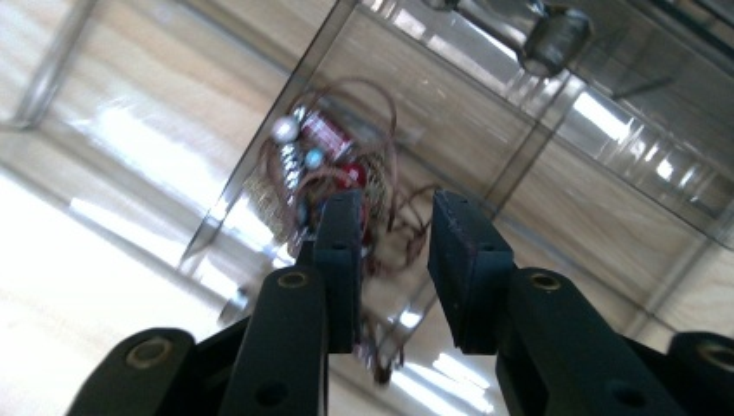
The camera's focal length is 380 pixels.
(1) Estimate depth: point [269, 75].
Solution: It's about 12.7 centimeters away.
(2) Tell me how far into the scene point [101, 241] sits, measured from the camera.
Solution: I'd say 13.4 centimeters.
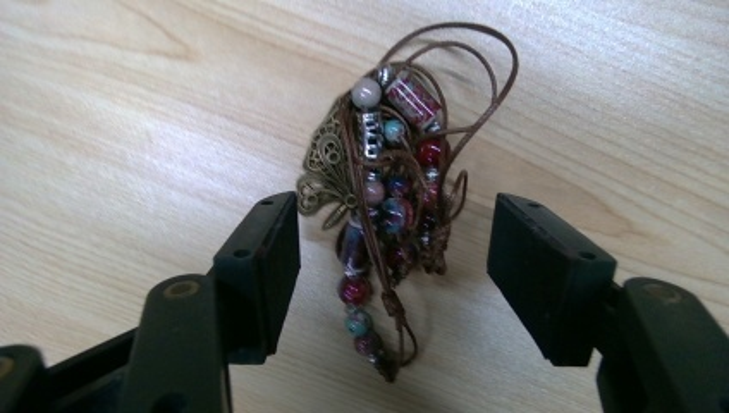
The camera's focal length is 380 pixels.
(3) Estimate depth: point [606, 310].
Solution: It's about 6.6 centimeters away.
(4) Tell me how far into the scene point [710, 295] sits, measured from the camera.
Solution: I'd say 11.2 centimeters.
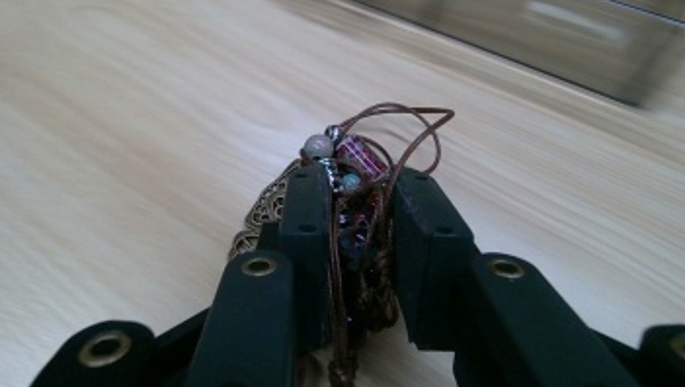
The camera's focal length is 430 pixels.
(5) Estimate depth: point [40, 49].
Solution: It's about 14.9 centimeters away.
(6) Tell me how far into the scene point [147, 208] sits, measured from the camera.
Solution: I'd say 11.7 centimeters.
